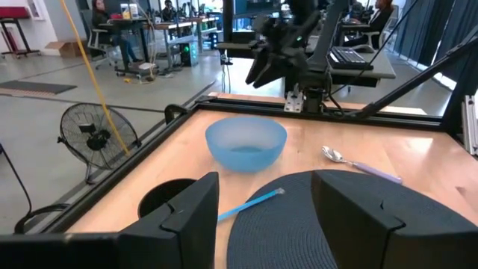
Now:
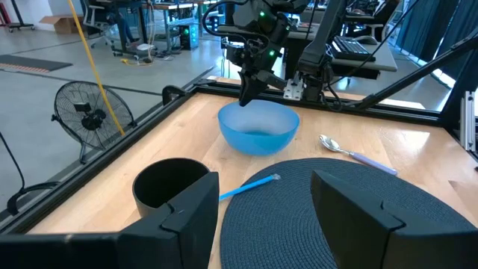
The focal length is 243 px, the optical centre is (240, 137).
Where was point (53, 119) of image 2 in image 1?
[59, 141]
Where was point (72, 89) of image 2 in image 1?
[77, 111]
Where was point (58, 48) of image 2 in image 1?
[63, 71]
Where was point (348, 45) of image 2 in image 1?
[345, 55]
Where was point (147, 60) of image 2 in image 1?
[149, 78]
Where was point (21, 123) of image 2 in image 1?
[28, 147]
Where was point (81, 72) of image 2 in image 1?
[86, 93]
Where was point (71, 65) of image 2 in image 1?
[75, 87]
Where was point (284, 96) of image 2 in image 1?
[284, 109]
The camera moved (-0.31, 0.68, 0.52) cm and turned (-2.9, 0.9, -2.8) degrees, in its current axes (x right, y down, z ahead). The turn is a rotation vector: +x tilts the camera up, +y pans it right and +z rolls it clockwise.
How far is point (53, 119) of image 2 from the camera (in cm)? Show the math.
In image 1: (59, 141)
Lens distortion: small
Without the rotation = (59, 141) rotated by (2.9, -0.9, 2.8) degrees = (53, 120)
Shift in y = 120 - 119 = 1 px, too small to triangulate
Depth by eye: about 173.3 cm
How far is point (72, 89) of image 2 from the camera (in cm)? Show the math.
In image 1: (77, 111)
Lens distortion: small
Without the rotation = (77, 111) rotated by (2.9, -0.9, 2.8) degrees = (72, 90)
Shift in y = 90 - 89 = 1 px, too small to triangulate
Depth by eye: about 160.1 cm
